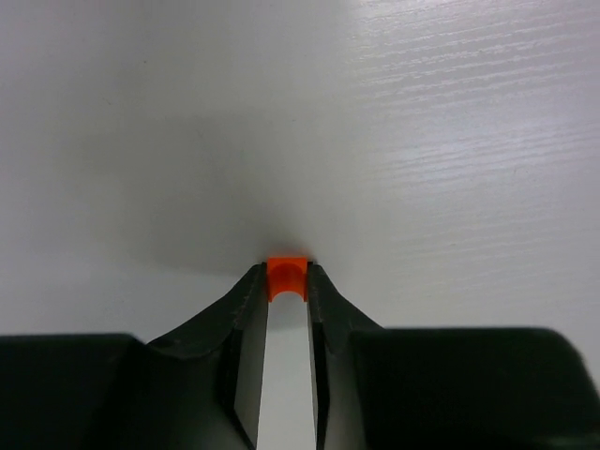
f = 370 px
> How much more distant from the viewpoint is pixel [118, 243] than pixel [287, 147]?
2.2 centimetres.
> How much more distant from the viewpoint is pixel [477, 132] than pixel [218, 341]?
3.5 centimetres.
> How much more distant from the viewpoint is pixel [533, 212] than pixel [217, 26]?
3.3 centimetres.
